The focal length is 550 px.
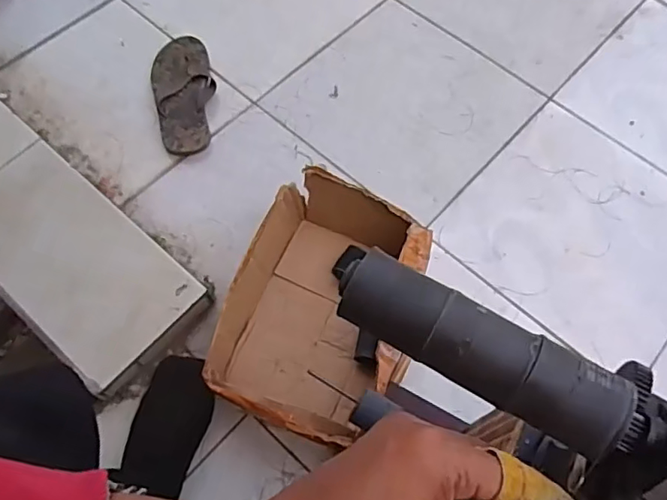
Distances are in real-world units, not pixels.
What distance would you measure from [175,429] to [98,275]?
0.804 feet

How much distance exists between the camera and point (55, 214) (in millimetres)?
821

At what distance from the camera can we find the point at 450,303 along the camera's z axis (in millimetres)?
280

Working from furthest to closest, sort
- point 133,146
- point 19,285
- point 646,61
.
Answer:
point 646,61 → point 133,146 → point 19,285

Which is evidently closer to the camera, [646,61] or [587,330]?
[587,330]

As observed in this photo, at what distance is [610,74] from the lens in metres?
1.074

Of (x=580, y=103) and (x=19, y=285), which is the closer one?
(x=19, y=285)

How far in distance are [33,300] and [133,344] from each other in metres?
0.155

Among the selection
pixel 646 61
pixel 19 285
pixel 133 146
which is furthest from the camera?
pixel 646 61

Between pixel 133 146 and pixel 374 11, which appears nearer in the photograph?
pixel 133 146

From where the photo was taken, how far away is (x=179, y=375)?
2.654 feet

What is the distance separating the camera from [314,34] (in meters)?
1.095

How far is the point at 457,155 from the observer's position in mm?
982

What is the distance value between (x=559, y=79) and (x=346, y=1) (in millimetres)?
446

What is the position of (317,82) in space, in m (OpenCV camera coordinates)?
(-0.031, -0.317, 1.050)

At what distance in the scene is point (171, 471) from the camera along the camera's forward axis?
755mm

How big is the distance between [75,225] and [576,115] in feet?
2.900

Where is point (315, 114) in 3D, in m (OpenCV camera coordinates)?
(-0.032, -0.249, 1.019)

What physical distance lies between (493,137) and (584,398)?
80.9 centimetres

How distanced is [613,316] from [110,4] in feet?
3.592

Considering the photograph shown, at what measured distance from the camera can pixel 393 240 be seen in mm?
828

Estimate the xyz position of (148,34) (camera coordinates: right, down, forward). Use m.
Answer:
(-0.358, -0.416, 1.072)

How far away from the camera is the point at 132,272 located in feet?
2.640
